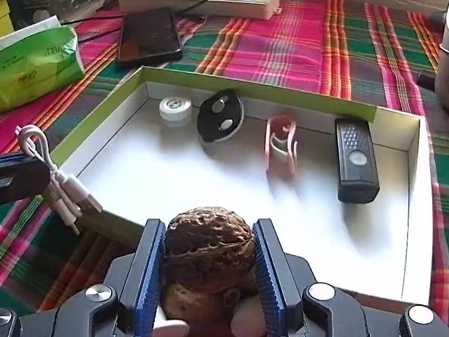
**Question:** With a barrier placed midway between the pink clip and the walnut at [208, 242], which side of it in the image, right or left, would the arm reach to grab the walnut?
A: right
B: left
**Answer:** B

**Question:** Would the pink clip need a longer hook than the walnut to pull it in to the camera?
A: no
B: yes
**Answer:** B

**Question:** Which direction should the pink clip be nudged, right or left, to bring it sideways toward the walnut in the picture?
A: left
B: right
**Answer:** A

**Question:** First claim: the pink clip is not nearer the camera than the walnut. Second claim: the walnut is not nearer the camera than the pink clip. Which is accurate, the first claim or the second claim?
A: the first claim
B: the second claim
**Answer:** A

